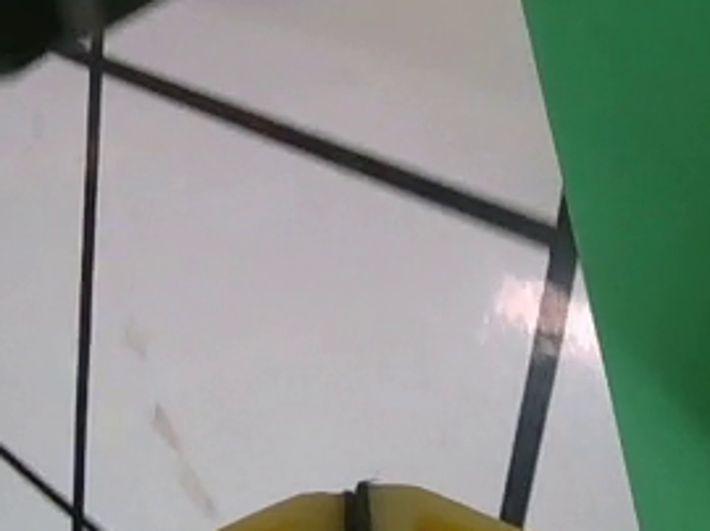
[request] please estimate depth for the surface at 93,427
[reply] About 21.7 centimeters.
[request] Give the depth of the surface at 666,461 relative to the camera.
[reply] Depth: 12.8 centimeters.
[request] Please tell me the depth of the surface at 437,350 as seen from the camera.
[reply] Roughly 15.0 centimeters from the viewpoint.
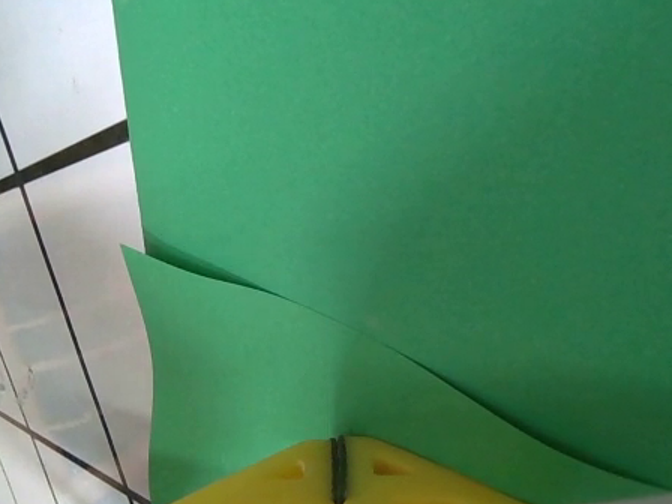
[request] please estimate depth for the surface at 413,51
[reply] About 6.5 centimeters.
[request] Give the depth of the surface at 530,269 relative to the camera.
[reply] Depth: 6.4 centimeters.
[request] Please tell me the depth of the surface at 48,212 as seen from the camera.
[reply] Roughly 15.7 centimeters from the viewpoint.
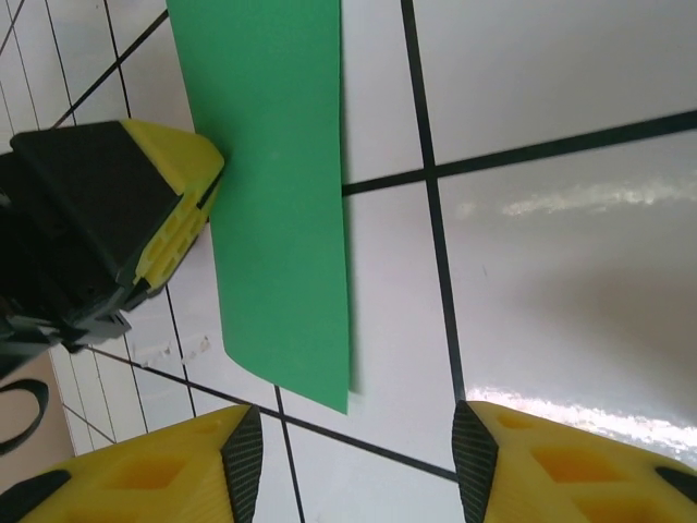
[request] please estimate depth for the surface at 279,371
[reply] About 20.1 centimeters.
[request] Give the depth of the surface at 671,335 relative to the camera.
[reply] Depth: 9.5 centimeters.
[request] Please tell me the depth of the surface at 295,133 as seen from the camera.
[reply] Roughly 16.2 centimeters from the viewpoint.
